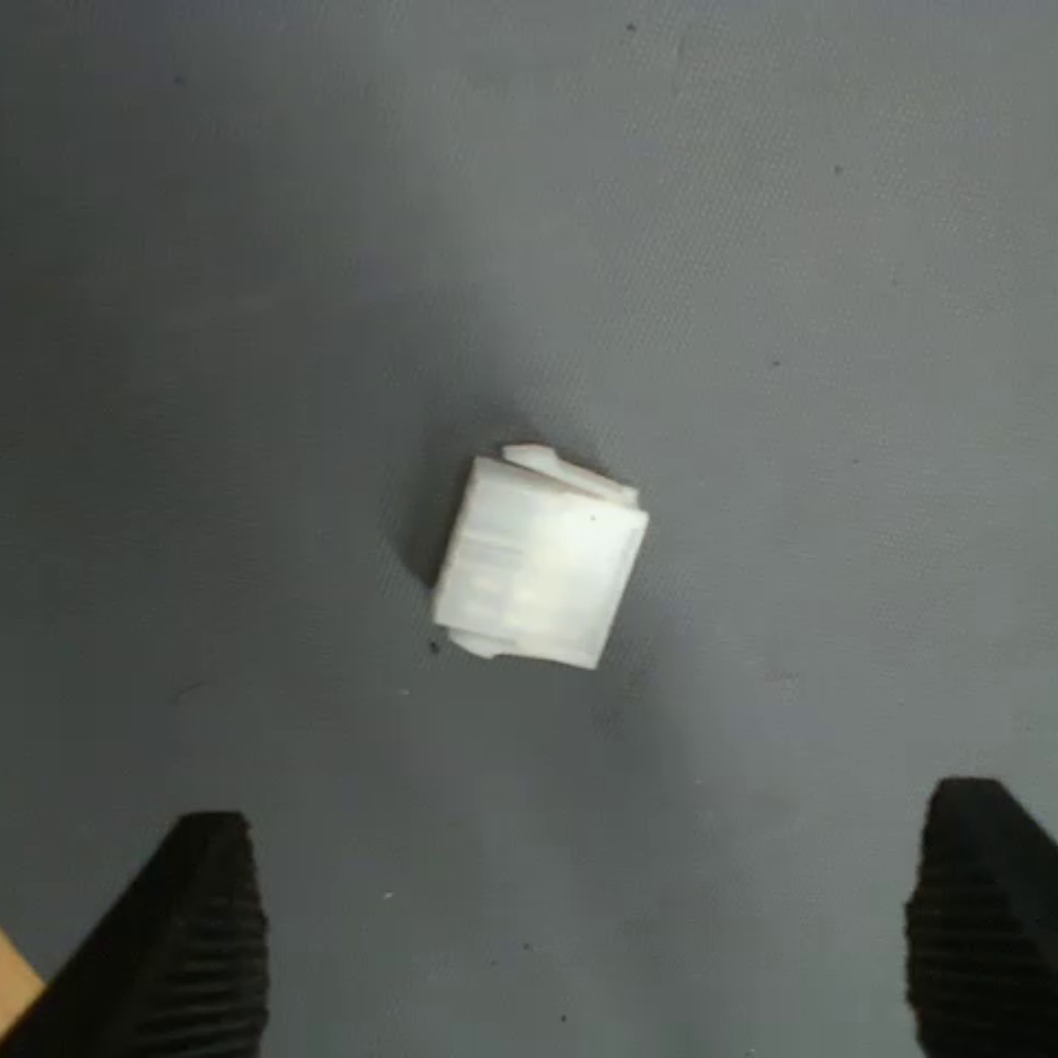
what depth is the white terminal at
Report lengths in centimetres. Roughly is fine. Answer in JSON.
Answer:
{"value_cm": 18}
